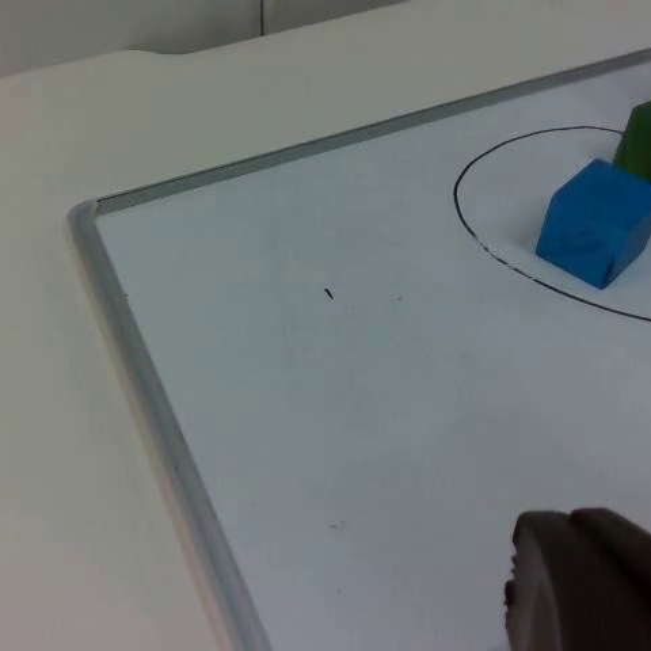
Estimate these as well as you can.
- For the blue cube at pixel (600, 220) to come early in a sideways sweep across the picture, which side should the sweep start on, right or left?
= right
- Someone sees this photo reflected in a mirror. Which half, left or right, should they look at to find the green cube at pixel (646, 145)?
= left
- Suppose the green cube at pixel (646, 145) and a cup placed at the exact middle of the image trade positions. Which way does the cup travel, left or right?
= right
